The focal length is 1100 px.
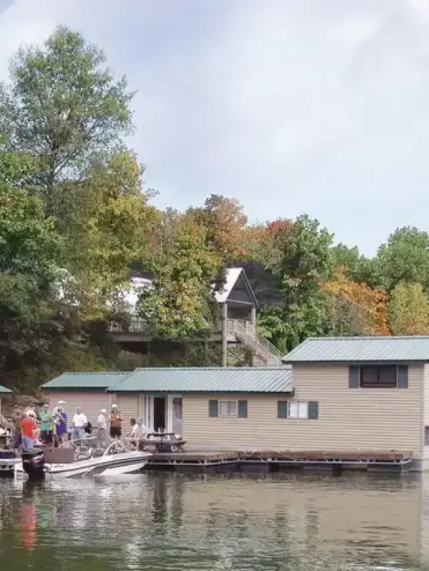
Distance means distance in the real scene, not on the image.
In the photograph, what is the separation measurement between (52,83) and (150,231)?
1030 cm

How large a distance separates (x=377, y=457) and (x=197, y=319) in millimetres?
22345

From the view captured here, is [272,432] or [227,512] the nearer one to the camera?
[227,512]

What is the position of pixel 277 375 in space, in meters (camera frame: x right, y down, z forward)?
(2.56, 3.69, 44.88)

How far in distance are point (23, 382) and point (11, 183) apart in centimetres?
1025

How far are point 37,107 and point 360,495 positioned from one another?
30.9m

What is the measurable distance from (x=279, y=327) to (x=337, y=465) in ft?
91.5

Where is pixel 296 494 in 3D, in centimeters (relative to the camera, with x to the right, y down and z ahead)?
(248, 635, 3325)

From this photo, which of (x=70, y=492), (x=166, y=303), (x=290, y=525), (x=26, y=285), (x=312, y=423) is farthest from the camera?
(x=166, y=303)

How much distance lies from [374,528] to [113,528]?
20.3 feet

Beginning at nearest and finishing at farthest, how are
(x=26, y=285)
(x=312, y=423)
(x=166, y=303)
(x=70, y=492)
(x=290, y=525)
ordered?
(x=290, y=525) → (x=70, y=492) → (x=312, y=423) → (x=26, y=285) → (x=166, y=303)

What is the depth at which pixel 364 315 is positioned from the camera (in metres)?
76.4

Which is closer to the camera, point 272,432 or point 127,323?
point 272,432

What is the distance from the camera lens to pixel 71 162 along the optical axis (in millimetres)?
57531

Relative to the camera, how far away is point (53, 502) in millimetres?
30844

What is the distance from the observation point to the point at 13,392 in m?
53.5

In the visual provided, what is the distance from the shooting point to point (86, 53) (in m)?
58.4

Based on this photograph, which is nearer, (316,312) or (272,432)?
(272,432)

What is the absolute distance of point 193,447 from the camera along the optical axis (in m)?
44.9

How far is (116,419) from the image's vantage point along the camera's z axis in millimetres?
43688

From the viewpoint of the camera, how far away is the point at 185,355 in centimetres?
6419

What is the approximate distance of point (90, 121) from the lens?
192 ft

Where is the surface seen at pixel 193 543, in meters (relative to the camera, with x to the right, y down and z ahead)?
(-0.46, 5.60, 23.80)
